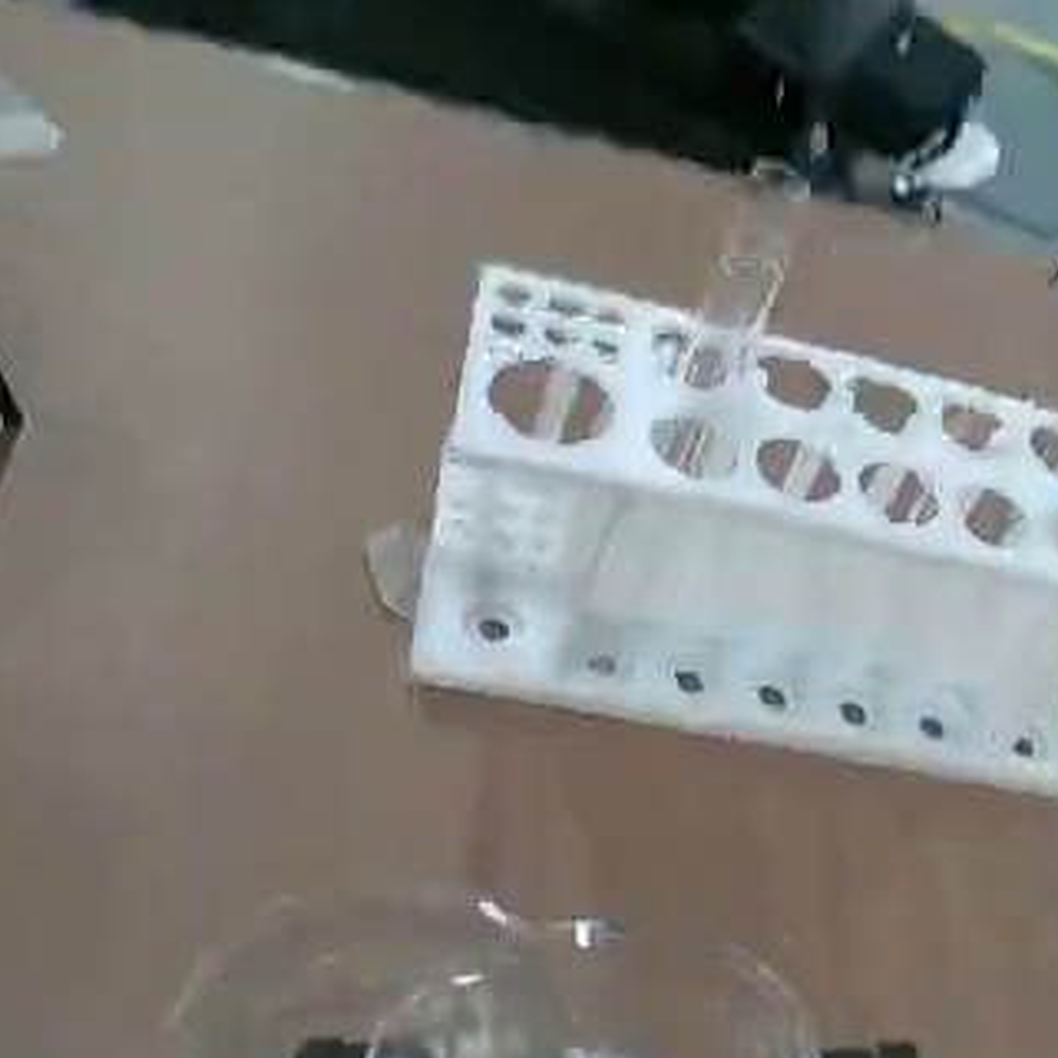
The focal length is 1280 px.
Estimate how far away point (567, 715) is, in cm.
38.3
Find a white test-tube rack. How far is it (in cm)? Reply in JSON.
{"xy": [814, 586], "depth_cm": 37.5}
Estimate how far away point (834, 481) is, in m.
0.342
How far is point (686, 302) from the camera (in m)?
0.515
